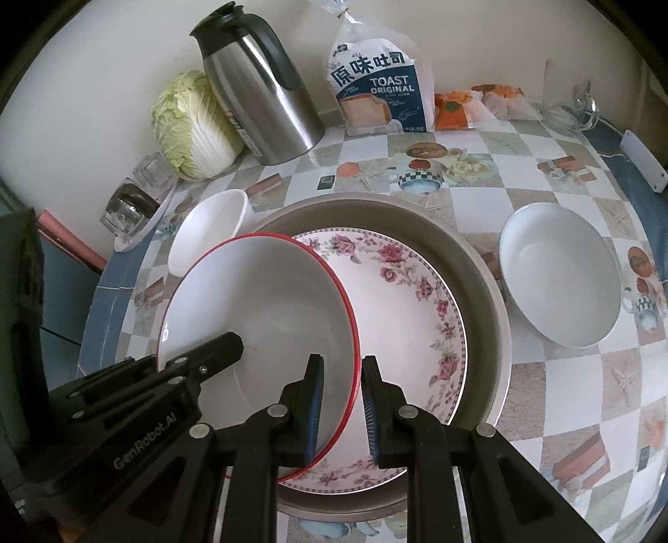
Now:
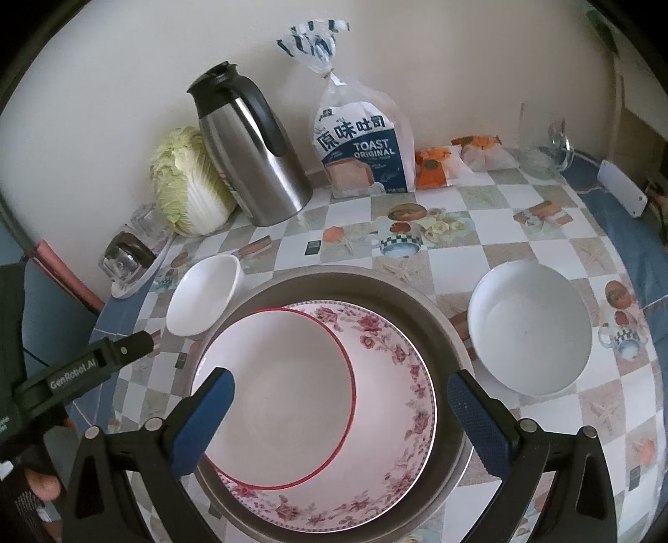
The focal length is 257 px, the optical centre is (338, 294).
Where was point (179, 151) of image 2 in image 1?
[182, 94]
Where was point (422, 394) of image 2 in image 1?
[450, 334]
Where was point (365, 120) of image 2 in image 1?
[384, 56]
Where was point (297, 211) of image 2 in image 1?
[309, 149]
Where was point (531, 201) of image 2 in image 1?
[555, 154]
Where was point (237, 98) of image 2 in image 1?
[245, 36]
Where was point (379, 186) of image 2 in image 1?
[397, 123]
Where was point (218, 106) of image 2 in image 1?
[225, 45]
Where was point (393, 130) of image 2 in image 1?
[413, 67]
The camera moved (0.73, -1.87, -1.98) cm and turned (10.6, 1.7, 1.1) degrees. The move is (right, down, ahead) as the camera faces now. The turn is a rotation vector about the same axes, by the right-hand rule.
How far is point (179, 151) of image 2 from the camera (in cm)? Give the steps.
Same point in image 1: (182, 94)
Lens distortion: too large to triangulate
Estimated depth ≈ 30.6 cm
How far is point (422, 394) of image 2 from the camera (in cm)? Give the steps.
Same point in image 1: (450, 334)
Lens distortion: too large to triangulate
Estimated depth ≈ 15.8 cm
